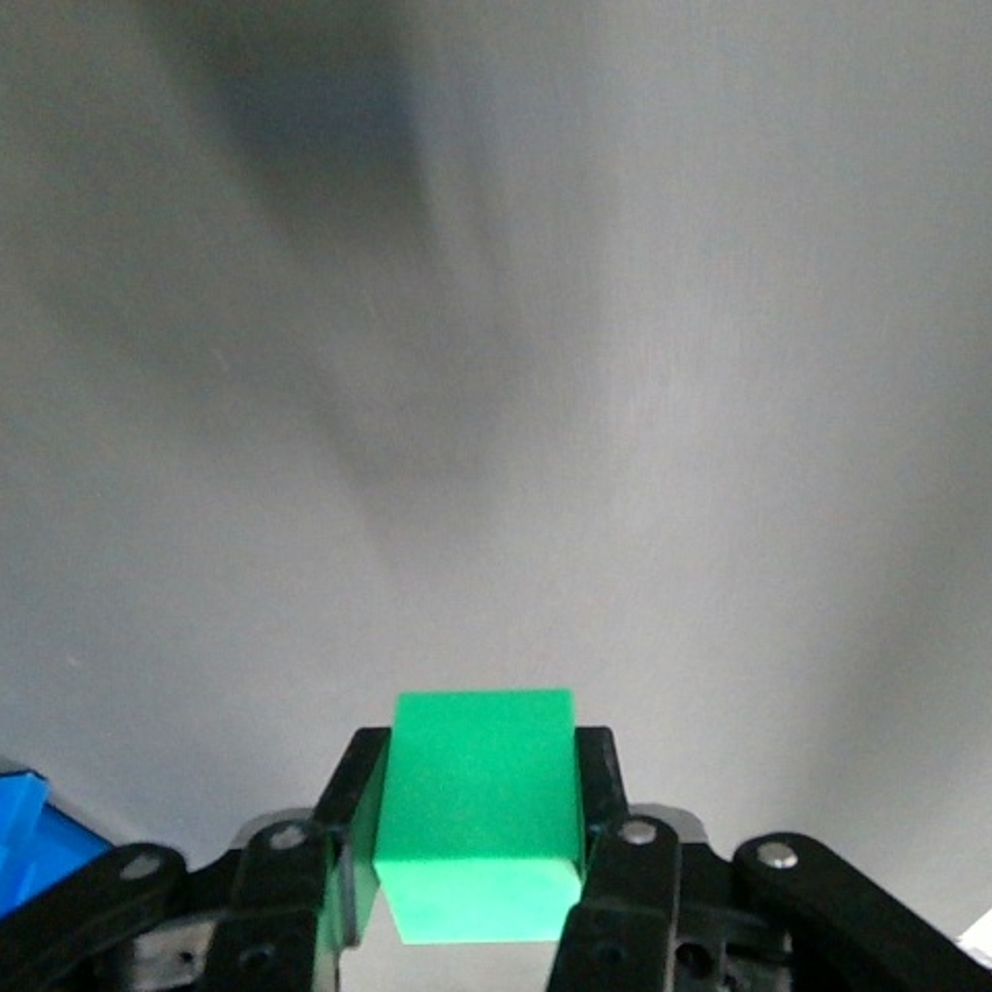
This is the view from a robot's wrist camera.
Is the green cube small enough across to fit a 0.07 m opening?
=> yes
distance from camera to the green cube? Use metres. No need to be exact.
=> about 0.13 m
